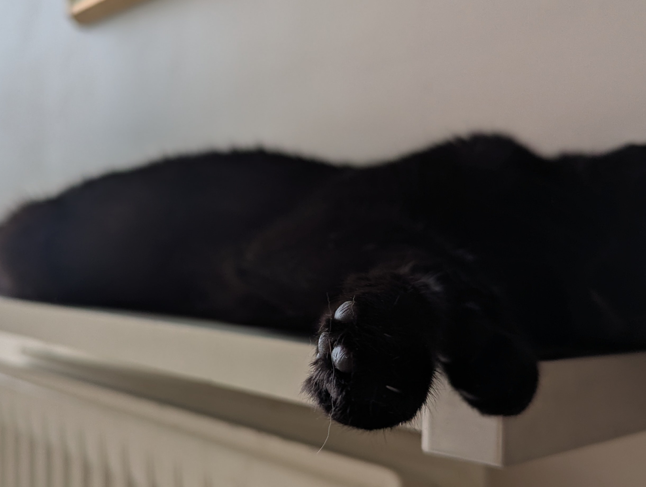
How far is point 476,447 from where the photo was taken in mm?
301

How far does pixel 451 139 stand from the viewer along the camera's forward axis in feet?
1.76

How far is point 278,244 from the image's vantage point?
0.50 meters

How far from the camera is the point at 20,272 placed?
0.82 m

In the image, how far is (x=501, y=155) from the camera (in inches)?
19.6

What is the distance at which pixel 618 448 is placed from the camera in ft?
1.77

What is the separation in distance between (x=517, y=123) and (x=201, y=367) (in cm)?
33

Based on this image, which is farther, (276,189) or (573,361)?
(276,189)

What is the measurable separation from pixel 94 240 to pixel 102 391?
16 centimetres

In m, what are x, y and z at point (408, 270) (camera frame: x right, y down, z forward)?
(0.04, 0.01, 0.32)

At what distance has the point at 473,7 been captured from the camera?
64 centimetres

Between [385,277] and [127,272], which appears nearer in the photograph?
[385,277]

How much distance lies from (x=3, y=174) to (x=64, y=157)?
0.19 meters

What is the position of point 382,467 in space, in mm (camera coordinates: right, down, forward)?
(43, 163, 524)

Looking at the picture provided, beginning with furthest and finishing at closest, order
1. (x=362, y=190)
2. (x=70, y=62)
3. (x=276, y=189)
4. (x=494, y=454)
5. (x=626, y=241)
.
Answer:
1. (x=70, y=62)
2. (x=276, y=189)
3. (x=362, y=190)
4. (x=626, y=241)
5. (x=494, y=454)

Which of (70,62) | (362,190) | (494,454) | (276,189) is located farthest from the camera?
(70,62)

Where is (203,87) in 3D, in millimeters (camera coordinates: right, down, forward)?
(-147, -190, 880)

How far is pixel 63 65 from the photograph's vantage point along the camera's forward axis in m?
1.08

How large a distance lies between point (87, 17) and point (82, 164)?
0.68 feet

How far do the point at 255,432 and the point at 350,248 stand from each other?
22 cm

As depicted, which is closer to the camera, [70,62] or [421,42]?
[421,42]

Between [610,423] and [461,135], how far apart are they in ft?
0.81

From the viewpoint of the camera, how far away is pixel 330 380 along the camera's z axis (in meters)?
0.27
